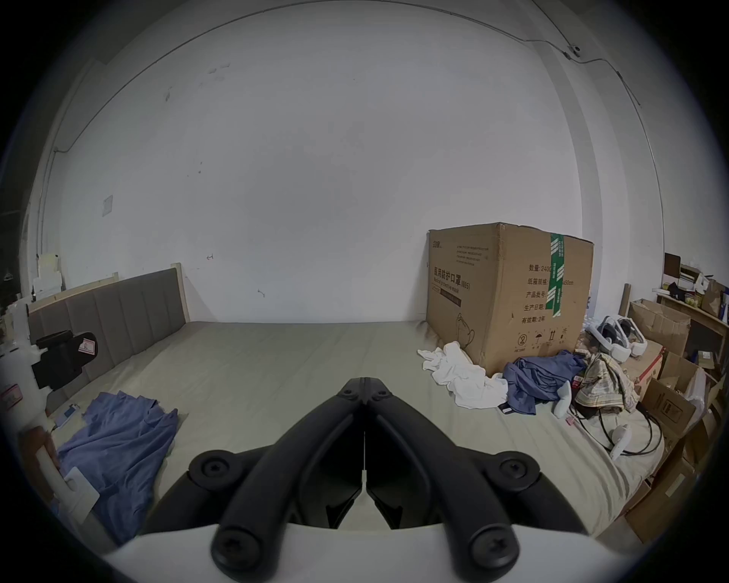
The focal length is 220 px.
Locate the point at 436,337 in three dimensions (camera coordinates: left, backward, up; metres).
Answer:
(-0.333, -0.951, -0.211)

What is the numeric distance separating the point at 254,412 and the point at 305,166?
1.111 m

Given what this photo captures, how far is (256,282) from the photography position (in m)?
1.117

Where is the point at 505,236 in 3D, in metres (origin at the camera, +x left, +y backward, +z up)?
(-0.386, -0.500, 0.154)

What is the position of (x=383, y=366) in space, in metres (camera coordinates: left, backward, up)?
(-0.067, -0.729, -0.260)

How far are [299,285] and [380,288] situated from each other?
1.447 feet

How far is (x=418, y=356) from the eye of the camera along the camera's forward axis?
0.787 metres

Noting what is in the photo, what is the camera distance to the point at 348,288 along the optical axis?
45.20 inches

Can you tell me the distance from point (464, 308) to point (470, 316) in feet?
0.163

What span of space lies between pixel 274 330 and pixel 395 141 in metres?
1.191

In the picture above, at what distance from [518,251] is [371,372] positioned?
0.594 m

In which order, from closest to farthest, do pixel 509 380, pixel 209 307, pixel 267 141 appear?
pixel 509 380 → pixel 267 141 → pixel 209 307

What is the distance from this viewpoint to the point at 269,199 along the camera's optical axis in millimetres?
1019

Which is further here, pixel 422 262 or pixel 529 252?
pixel 422 262

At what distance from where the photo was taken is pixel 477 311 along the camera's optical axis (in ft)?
2.102

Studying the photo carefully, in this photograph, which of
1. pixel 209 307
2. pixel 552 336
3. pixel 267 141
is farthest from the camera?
pixel 209 307

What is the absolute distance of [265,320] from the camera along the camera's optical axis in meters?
1.170

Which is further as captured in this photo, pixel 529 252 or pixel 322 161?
pixel 322 161

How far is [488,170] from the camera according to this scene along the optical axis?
102.3cm

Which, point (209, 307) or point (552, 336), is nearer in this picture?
point (552, 336)

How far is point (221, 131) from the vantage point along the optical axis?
88.8 centimetres

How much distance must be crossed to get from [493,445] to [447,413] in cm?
15.4

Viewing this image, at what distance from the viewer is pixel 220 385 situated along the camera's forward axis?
22.03 inches
